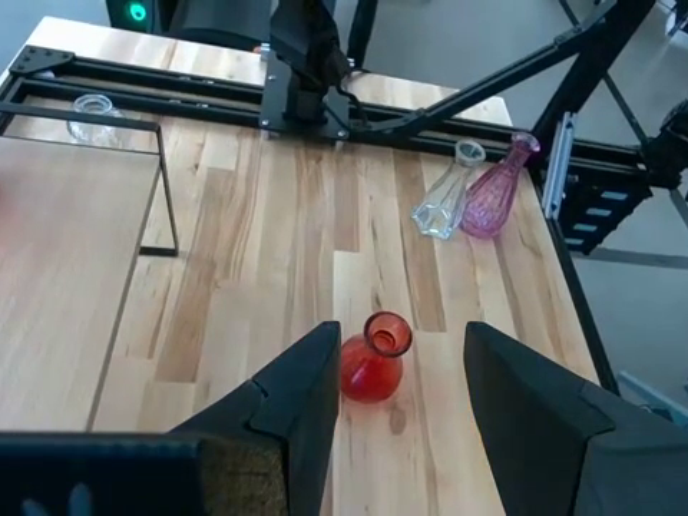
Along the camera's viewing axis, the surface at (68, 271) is 333 millimetres out.
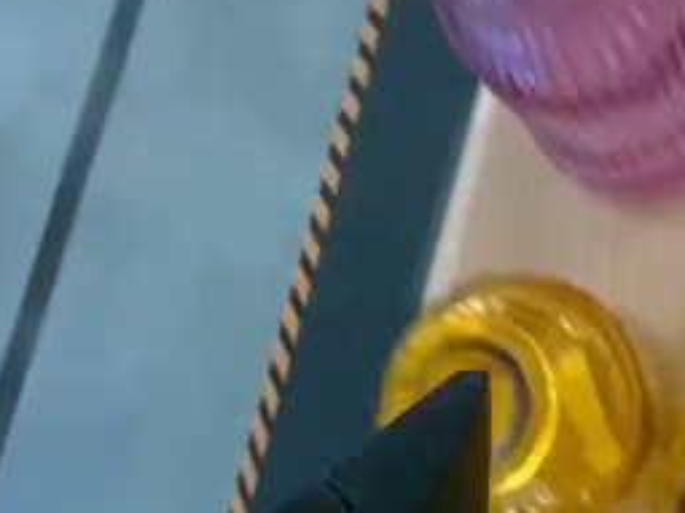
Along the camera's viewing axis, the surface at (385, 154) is 1454 millimetres out.
